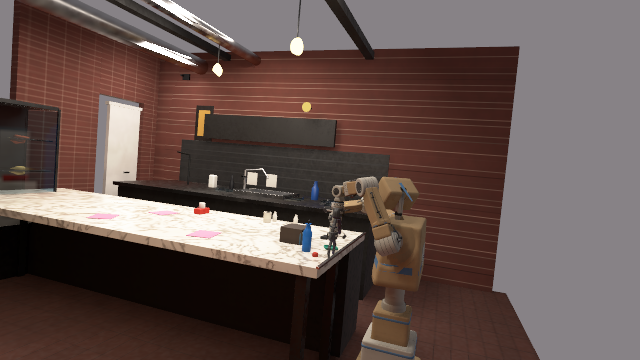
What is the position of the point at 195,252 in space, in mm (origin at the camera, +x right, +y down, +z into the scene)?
(-808, 470, 2337)

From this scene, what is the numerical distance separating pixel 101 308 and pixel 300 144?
3.255 m

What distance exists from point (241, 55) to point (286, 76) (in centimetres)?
74.4

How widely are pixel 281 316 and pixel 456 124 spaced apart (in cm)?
340.9

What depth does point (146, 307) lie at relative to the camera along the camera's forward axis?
3.401 meters

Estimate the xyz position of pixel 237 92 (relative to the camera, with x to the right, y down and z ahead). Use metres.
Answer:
(-1.360, -1.442, 5.935)

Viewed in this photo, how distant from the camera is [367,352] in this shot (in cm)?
179.3

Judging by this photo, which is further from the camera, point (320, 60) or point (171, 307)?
point (320, 60)

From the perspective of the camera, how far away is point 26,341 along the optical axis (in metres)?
2.661

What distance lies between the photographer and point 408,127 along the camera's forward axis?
198.65 inches

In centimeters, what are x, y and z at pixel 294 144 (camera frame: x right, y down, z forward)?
(-39.5, -55.0, 557.5)

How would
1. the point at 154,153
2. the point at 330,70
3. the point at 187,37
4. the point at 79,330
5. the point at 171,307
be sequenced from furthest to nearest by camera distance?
1. the point at 154,153
2. the point at 330,70
3. the point at 187,37
4. the point at 171,307
5. the point at 79,330

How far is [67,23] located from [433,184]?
5.417 meters

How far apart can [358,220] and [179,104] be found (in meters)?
4.088

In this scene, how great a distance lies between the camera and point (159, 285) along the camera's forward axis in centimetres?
338.3

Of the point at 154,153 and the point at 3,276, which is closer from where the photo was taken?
the point at 3,276

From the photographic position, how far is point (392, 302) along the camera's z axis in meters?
1.827

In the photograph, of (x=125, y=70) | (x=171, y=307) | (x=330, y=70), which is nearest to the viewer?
(x=171, y=307)

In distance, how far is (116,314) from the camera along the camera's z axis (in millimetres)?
3208

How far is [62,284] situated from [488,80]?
552.8cm

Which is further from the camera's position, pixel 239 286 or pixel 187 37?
pixel 187 37

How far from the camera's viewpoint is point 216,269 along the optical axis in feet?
10.408

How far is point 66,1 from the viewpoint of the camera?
3820mm
